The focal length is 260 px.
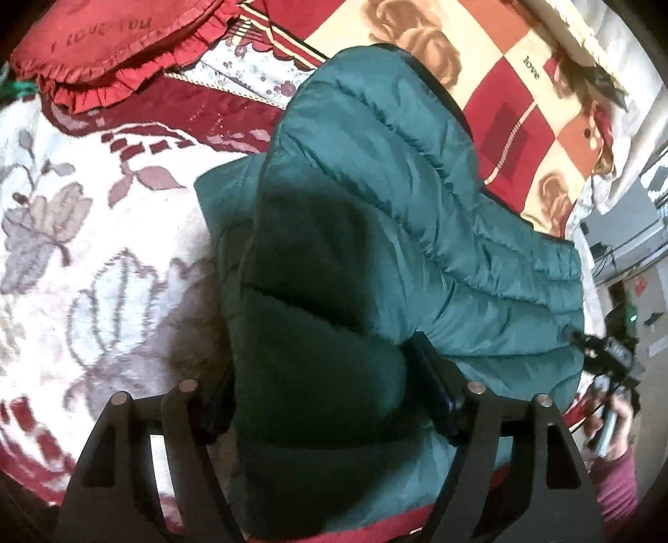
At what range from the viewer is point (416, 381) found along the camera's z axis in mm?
92

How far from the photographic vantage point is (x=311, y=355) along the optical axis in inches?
3.11

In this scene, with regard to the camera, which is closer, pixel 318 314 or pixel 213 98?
pixel 318 314

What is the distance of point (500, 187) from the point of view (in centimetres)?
44.6

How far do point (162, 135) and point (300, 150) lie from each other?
0.752ft

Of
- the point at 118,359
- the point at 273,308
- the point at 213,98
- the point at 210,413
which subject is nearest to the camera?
the point at 210,413

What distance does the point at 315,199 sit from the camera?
0.103 meters

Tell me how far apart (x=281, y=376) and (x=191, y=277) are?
120 millimetres

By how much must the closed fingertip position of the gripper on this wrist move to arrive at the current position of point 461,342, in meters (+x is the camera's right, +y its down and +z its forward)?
(0.079, 0.006, 0.009)

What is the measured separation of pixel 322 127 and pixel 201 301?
0.413 ft

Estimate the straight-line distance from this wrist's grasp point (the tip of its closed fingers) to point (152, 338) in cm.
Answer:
11.2

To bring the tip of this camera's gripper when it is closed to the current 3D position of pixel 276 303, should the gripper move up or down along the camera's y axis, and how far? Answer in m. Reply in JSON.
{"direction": "up", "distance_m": 0.025}

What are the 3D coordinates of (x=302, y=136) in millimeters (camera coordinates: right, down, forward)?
(-13, -64, 109)

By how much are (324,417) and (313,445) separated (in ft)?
0.033

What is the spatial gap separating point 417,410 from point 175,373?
0.133 metres

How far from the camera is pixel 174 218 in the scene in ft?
0.580

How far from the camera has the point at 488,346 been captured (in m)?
0.147

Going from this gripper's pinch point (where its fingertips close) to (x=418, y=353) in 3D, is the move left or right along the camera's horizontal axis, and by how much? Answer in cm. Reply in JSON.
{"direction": "right", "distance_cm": 3.4}

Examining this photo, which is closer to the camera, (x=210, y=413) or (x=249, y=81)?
(x=210, y=413)

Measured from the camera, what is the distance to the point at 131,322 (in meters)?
0.130

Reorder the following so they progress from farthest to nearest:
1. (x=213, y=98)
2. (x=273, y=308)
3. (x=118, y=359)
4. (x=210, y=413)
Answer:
(x=213, y=98)
(x=118, y=359)
(x=273, y=308)
(x=210, y=413)

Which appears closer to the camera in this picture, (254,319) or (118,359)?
(254,319)

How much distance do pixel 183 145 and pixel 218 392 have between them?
0.264 meters

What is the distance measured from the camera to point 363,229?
106 millimetres

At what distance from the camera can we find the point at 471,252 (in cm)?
15.3

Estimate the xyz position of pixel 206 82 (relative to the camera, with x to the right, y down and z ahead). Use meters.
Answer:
(-0.175, -0.268, 0.258)

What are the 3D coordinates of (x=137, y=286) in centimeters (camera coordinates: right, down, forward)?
(-13.2, 0.8, 14.2)
